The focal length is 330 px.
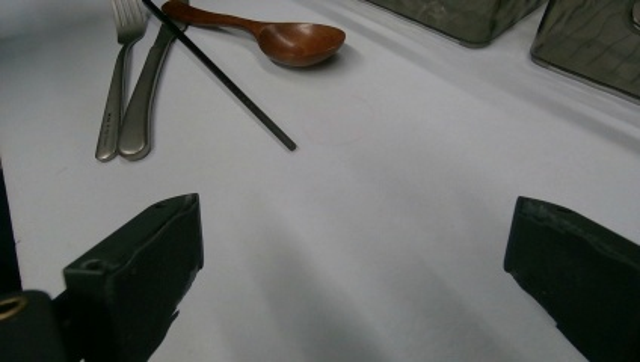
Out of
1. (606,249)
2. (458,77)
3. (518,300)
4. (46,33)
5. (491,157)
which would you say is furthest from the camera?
(46,33)

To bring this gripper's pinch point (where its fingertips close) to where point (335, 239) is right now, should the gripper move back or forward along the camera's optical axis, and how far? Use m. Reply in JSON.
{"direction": "forward", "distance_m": 0.025}

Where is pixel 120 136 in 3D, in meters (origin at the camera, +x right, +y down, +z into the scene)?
(-0.118, -0.026, 0.192)

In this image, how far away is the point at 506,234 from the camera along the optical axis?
12.6 cm

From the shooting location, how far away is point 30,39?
0.306 m

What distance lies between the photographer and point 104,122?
20.6 cm

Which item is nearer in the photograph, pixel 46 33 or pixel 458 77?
pixel 458 77

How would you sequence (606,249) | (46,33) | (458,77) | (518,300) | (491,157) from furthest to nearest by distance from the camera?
(46,33) → (458,77) → (491,157) → (518,300) → (606,249)

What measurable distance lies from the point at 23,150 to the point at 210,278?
0.173 metres

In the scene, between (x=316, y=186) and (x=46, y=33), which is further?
(x=46, y=33)

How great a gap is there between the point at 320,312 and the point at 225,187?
0.256 ft

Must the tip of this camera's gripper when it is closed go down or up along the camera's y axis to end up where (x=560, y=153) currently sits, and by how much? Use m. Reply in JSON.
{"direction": "up", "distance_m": 0.019}

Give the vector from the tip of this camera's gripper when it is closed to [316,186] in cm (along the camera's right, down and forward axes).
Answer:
(-1.0, -0.4, 4.3)

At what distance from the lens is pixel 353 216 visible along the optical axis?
14.3 centimetres

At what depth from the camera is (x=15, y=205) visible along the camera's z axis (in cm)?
18.1

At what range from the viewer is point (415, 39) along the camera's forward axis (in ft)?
0.684

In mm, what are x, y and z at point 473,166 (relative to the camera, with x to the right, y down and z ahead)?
(69, -6, 147)

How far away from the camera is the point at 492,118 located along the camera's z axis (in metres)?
0.161

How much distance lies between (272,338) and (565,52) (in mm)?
194

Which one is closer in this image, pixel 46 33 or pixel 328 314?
pixel 328 314

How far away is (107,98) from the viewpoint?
22.2 centimetres

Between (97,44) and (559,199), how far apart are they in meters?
0.346

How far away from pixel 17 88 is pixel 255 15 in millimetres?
196

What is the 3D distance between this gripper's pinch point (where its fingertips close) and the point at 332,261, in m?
0.033

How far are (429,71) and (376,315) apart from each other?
5.49 inches

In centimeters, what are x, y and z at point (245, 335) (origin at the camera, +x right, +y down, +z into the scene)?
(-2.7, 5.7, 12.1)

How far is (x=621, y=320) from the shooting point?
6.1cm
